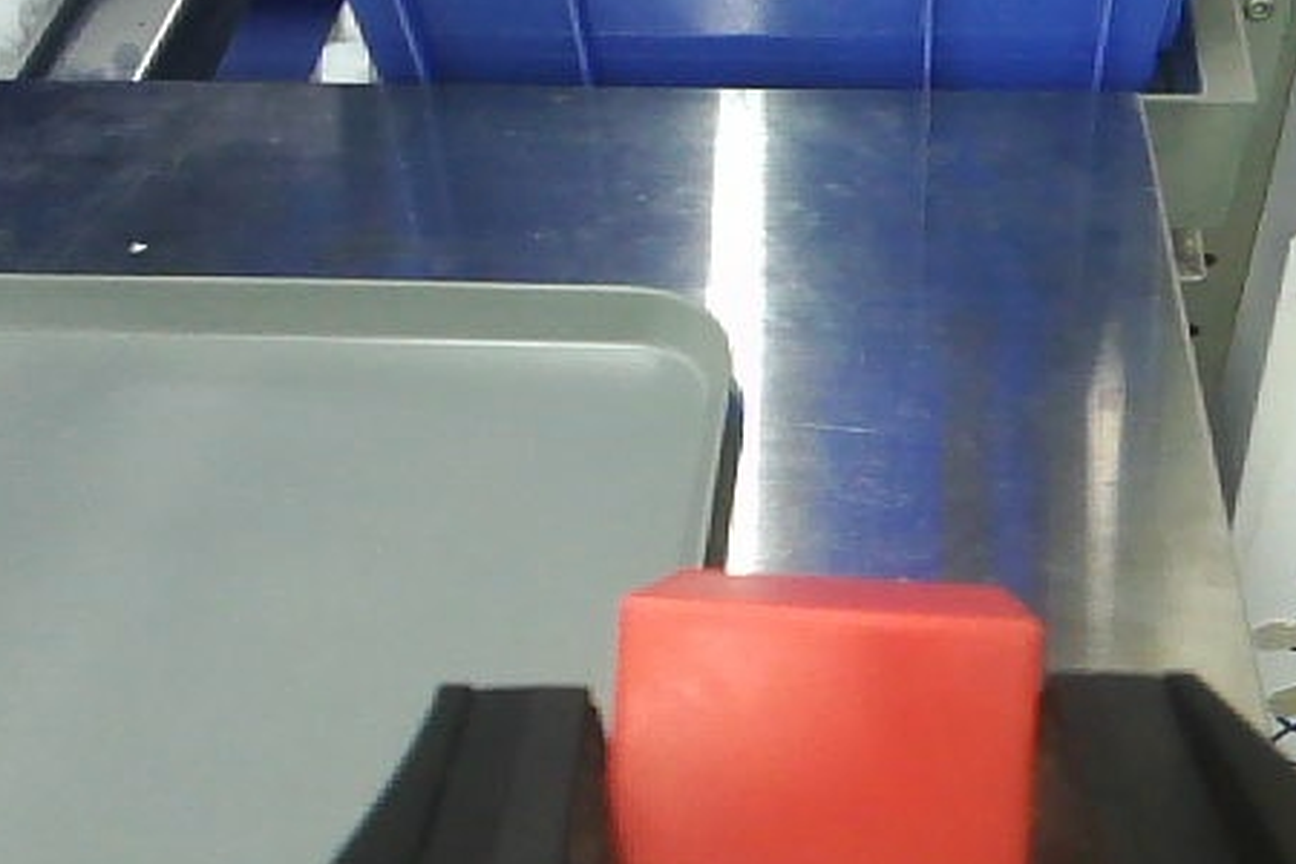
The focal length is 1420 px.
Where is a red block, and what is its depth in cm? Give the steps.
Location: (810, 853)
Edges: (608, 800), (1033, 826)
Apparent size = sqrt((1033 - 608)^2 + (826 - 800)^2) = 426 px
Real size: about 3.2 cm
Distance = focal length * real size / apparent size = 1420 * 3.2 / 426 = 10.7 cm
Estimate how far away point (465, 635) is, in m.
0.359
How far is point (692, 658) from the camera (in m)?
0.106
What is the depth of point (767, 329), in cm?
45.1
